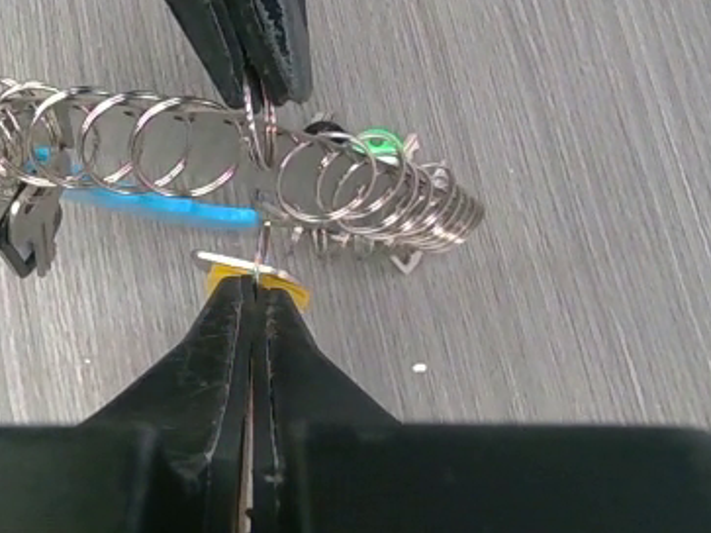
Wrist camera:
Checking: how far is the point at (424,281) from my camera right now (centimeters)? That's 32.8 centimeters.
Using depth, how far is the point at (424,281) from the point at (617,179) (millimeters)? 102 millimeters or so.
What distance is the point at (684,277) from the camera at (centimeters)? It's 35.4 centimeters away.
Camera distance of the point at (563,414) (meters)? Estimated at 0.334 meters.
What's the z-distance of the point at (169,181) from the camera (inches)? Close to 5.9 inches.
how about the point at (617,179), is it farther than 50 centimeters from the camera No
